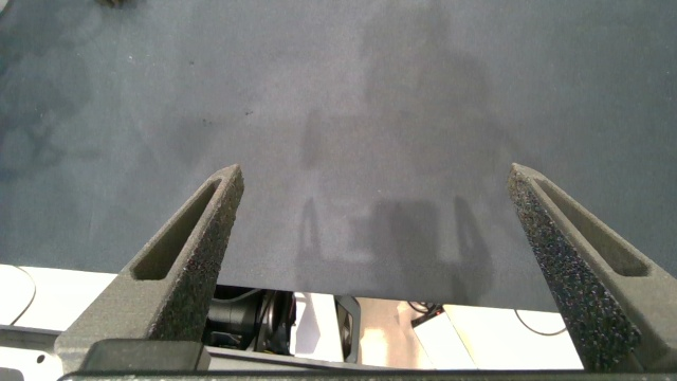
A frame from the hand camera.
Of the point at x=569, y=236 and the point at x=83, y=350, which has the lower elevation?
The point at x=569, y=236
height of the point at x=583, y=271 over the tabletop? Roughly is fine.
Roughly 148 millimetres
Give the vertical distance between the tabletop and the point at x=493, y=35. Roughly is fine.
Roughly 0 millimetres
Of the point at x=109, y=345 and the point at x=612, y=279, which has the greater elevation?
The point at x=109, y=345
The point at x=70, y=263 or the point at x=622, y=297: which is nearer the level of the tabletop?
The point at x=70, y=263
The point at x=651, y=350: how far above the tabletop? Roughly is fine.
Roughly 165 millimetres
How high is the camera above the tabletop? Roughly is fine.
Roughly 237 millimetres
